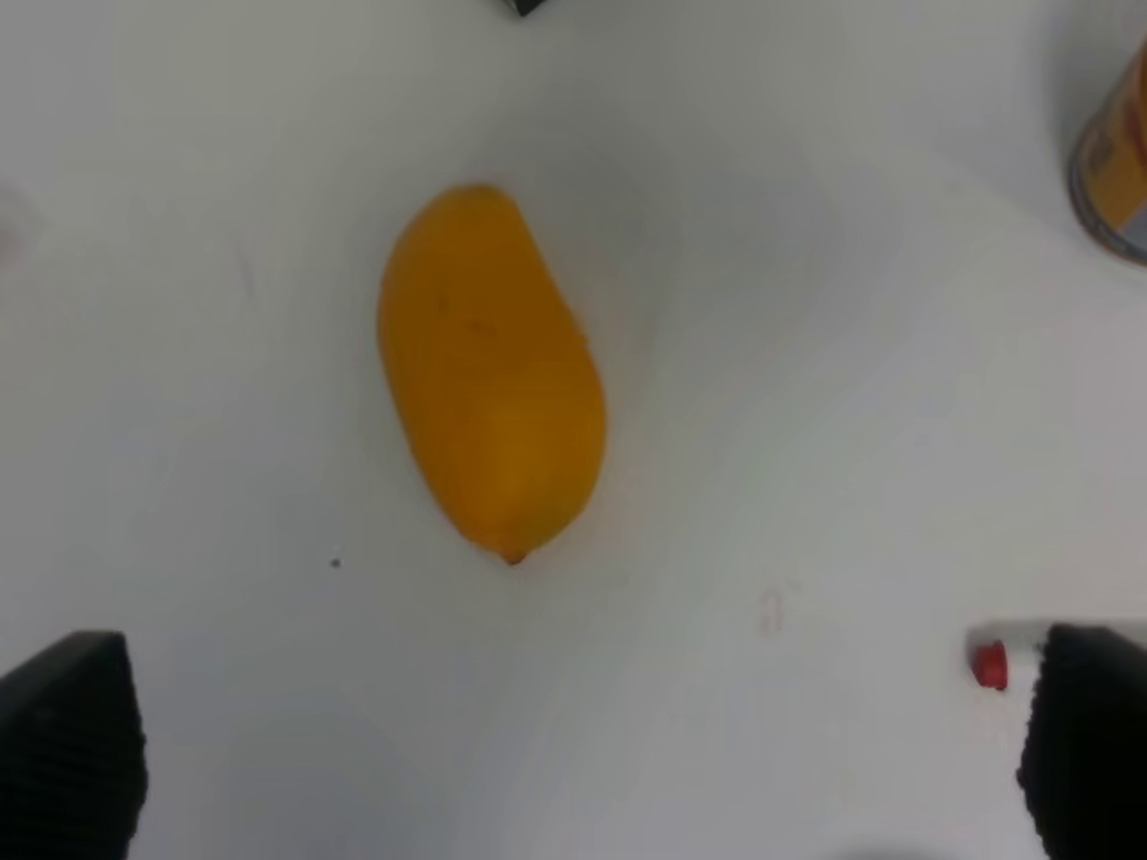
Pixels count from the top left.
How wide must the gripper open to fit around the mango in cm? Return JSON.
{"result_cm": 6.4}
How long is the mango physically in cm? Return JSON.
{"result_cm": 11.2}
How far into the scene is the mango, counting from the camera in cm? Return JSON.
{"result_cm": 32.0}
